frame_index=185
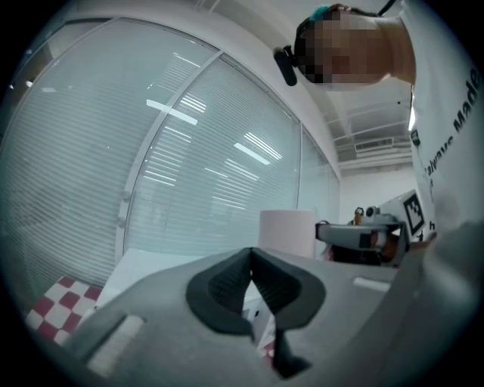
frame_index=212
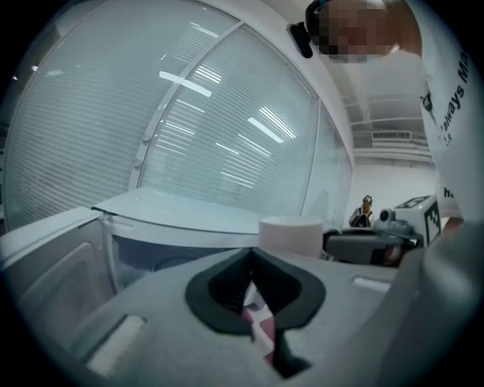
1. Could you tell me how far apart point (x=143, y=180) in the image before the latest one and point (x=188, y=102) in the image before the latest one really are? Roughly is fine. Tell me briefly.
Roughly 507 millimetres.
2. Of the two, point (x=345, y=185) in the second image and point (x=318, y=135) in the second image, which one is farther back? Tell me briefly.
Point (x=345, y=185) in the second image, I'd say.
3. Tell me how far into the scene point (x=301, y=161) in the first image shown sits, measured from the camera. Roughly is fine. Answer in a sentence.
It's about 1225 millimetres away.
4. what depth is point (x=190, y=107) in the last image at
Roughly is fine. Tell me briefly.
457 millimetres or so.
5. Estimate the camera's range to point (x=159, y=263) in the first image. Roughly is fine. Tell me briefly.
339 millimetres or so.
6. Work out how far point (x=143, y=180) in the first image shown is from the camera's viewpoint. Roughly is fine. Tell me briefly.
Around 411 millimetres.
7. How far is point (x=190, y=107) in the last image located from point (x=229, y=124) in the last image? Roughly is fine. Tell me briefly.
Roughly 227 millimetres.
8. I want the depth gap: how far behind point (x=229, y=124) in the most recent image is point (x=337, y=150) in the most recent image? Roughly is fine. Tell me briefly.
962 millimetres behind.
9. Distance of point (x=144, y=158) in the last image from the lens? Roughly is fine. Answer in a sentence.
I'd say 391 millimetres.
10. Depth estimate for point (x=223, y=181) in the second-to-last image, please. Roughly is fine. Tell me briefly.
656 millimetres.
